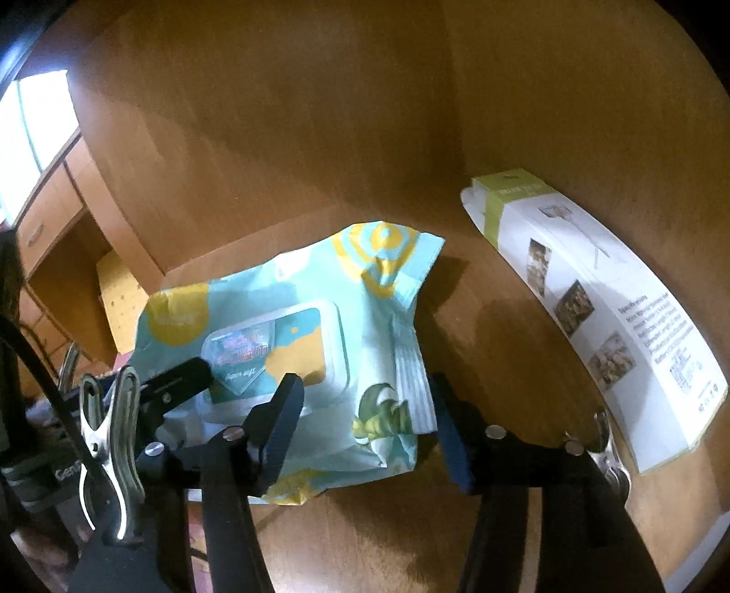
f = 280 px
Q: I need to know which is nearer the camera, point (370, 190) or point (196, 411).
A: The nearer one is point (196, 411).
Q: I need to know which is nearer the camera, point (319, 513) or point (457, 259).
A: The nearer one is point (319, 513).
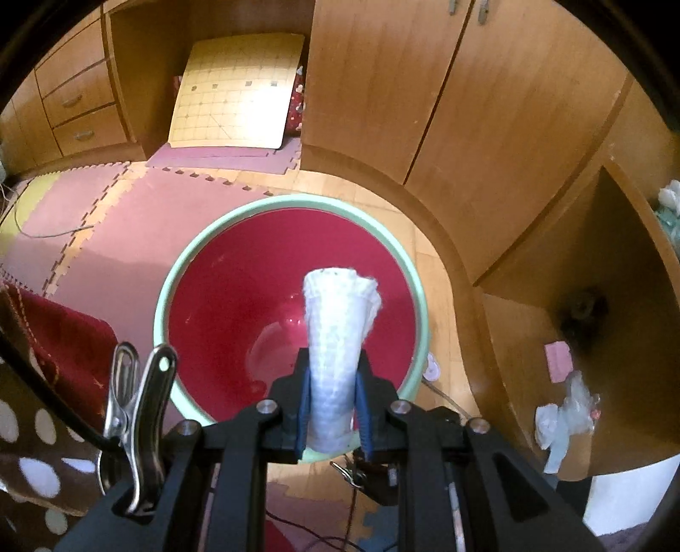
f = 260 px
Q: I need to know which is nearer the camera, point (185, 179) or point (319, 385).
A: The nearer one is point (319, 385).
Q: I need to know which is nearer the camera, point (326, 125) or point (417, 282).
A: The nearer one is point (417, 282).
